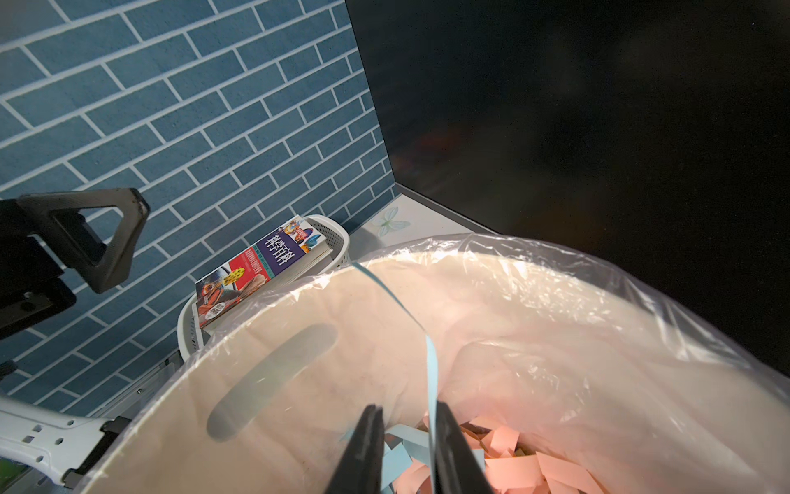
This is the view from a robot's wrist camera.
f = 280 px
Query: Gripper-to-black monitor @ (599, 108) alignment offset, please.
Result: Right by 11.9 cm, then up by 8.7 cm.
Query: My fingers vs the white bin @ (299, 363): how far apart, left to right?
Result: Left by 6.8 cm.
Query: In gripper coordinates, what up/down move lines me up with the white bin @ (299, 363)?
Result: Down by 5.7 cm.
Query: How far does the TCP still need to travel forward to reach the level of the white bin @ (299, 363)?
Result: ~7.4 cm.
